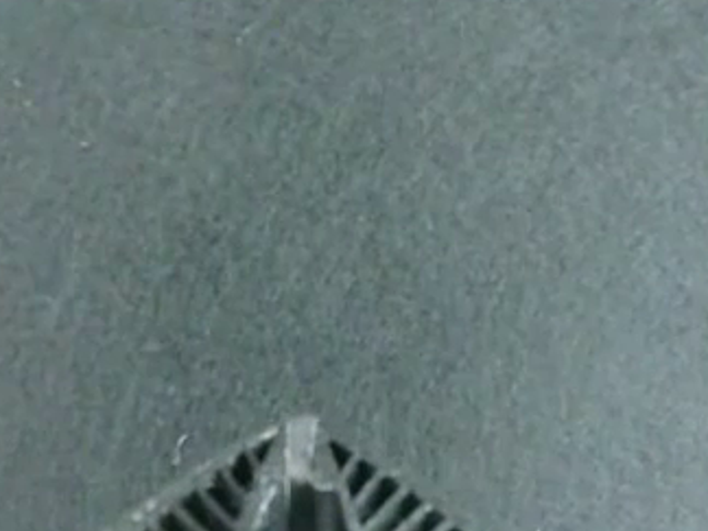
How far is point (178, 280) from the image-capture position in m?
0.17

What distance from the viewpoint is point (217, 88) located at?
0.18 m

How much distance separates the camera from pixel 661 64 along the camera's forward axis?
0.20 m

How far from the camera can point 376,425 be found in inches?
6.46

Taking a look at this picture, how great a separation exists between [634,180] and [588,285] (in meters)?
0.02

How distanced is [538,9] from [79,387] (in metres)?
0.11

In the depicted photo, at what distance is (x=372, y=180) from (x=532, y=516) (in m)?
0.07

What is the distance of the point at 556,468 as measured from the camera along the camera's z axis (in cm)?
16.4

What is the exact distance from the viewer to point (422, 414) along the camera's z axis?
0.17 m

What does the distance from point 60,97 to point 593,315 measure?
10.2cm

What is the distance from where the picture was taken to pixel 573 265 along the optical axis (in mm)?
178

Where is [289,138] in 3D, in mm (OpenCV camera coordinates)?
(-12, -23, 182)

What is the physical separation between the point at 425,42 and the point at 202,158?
1.94 inches

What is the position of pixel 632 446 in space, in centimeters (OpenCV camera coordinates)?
(4.8, 3.1, 16.7)

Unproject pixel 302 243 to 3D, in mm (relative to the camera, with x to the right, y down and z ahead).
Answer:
(-9, -4, 175)

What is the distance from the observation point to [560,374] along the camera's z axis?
17.0 cm

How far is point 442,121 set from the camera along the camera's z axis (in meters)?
0.19

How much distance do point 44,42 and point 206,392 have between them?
0.235ft
